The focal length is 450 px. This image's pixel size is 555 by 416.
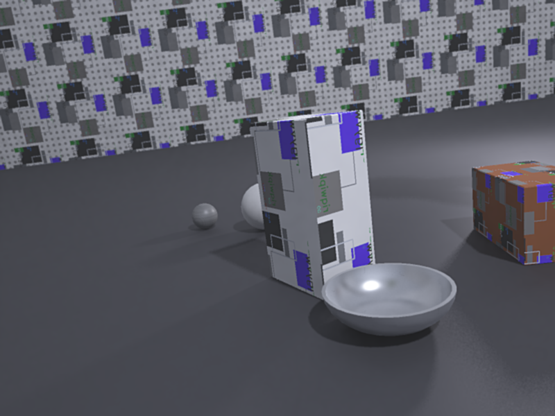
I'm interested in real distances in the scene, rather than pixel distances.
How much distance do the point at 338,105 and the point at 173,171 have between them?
1.600 metres

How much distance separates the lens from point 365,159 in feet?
1.319

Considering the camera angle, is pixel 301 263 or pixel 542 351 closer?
pixel 542 351

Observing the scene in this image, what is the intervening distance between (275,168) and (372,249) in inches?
4.66

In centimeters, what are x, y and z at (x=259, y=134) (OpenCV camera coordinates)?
(-1.7, -7.0, 42.7)

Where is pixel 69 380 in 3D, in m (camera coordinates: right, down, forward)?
(-0.151, 0.125, 0.326)

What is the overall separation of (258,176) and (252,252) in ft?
0.469

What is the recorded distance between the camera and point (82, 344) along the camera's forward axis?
377mm

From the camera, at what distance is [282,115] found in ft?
9.278

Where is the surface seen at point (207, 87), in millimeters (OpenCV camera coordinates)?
(-432, -743, 2761)

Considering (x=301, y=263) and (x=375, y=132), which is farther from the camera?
(x=375, y=132)

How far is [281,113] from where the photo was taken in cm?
282.5

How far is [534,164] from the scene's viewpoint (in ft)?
1.619

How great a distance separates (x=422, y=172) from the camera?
0.934 meters

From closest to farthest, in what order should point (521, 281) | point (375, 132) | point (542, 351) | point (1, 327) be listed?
point (542, 351) → point (521, 281) → point (1, 327) → point (375, 132)

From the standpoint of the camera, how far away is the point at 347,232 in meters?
0.401

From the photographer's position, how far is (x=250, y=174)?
1223 mm

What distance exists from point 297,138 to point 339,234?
9.2 centimetres

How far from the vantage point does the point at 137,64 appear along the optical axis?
8.880 feet

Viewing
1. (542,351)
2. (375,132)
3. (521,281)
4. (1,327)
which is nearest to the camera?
(542,351)

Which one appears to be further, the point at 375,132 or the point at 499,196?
the point at 375,132

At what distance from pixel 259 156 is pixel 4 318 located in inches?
12.03

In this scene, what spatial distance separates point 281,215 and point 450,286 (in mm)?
163
